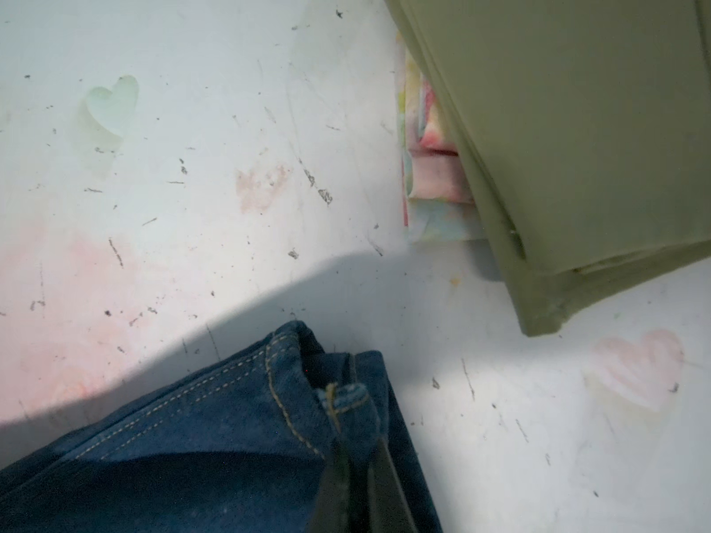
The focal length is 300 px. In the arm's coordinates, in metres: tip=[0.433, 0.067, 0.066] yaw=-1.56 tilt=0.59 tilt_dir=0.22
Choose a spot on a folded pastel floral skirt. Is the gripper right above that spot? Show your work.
Folded pastel floral skirt: at (433, 184)
Spot straight below the gripper: (365, 402)
Gap right in the picture ≈ 0.033 m
Gap up in the picture ≈ 0.093 m
Picture right, in the arm's axes = (cos(yaw), sin(yaw)) = (cos(-1.56), sin(-1.56)) = (0.011, -1.000)
Picture up, in the arm's axes = (-sin(yaw), cos(yaw)) = (1.000, 0.011)
Move = gap right × picture right + gap up × picture up = 0.033 × (0.011, -1.000) + 0.093 × (1.000, 0.011) = (0.093, -0.032) m
Goal = tip + move = (0.433, 0.067) + (0.093, -0.032) = (0.526, 0.035) m
Length of the move = √(0.093² + (-0.032)²) = 0.098 m
Lined up (within 0.02 m)? 0.098 ≥ 0.02, so no
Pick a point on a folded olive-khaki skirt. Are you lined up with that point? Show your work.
Folded olive-khaki skirt: at (590, 138)
Spot straight below the gripper: (365, 402)
Gap right in the picture ≈ 0.078 m
Gap up in the picture ≈ 0.093 m
Picture right, in the arm's axes = (cos(yaw), sin(yaw)) = (cos(-1.56), sin(-1.56)) = (0.011, -1.000)
Picture up, in the arm's axes = (-sin(yaw), cos(yaw)) = (1.000, 0.011)
Move = gap right × picture right + gap up × picture up = 0.078 × (0.011, -1.000) + 0.093 × (1.000, 0.011) = (0.094, -0.077) m
Goal = tip + move = (0.433, 0.067) + (0.094, -0.077) = (0.527, -0.010) m
Length of the move = √(0.094² + (-0.077)²) = 0.122 m
Lined up (within 0.02 m)? 0.122 ≥ 0.02, so no
